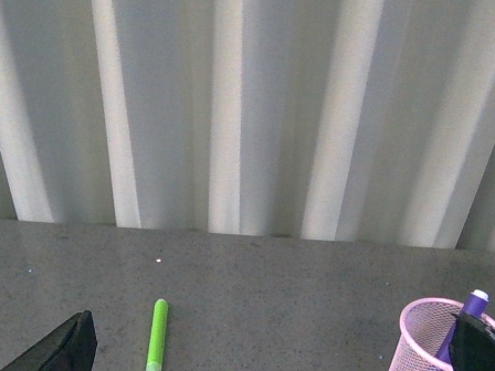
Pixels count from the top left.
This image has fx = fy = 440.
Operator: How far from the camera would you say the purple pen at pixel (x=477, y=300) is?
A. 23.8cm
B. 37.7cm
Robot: B
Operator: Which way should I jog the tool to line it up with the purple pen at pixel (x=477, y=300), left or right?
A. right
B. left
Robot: A
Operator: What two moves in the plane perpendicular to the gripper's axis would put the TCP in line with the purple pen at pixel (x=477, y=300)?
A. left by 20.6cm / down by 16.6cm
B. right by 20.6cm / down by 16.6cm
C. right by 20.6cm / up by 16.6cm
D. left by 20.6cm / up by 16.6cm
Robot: B
